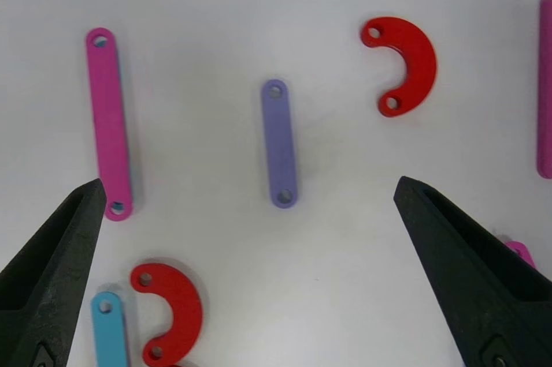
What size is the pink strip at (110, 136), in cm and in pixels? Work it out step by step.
True size ≈ 13.1 cm
Edge pixels: (98, 28), (120, 220)
Size in the image = sqrt((120 - 98)^2 + (220 - 28)^2) = 193 px
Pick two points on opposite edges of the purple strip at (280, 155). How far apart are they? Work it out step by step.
True size ≈ 8.8 cm
Edge pixels: (273, 79), (285, 207)
Size in the image = sqrt((285 - 273)^2 + (207 - 79)^2) = 129 px
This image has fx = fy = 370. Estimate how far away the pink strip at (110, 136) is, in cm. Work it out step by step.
Depth = focal length * true size / size in the image = 370 * 13.1 / 193 = 25.1 cm
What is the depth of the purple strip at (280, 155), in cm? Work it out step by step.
Depth = focal length * true size / size in the image = 370 * 8.8 / 129 = 25.2 cm
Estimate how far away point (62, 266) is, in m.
0.09
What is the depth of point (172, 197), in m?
0.26
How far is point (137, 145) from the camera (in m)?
0.26
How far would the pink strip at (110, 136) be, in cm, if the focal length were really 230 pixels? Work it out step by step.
Depth = focal length * true size / size in the image = 230 * 13.1 / 193 = 15.6 cm
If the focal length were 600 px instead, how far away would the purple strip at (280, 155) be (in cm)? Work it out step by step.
Depth = focal length * true size / size in the image = 600 * 8.8 / 129 = 40.9 cm
